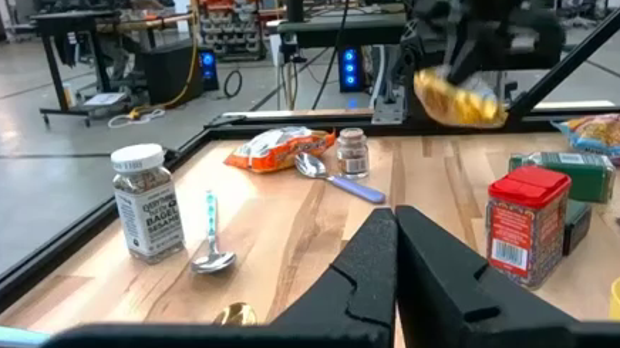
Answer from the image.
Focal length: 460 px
Question: Determine the length of the small spice jar at (144, 188).
Answer: Around 11.3 centimeters long.

Question: I'd like the distance from the camera to the small spice jar at (144, 188).
Answer: Depth: 42.7 centimeters.

Question: Which is closer to where the photo was taken from, the light-blue handle at (366, 192) or the lid at (138, 156)?
Answer: Looks like the lid.

Question: Give me the width of the small spice jar at (144, 188), please.
Answer: Somewhere near 5.4 centimeters.

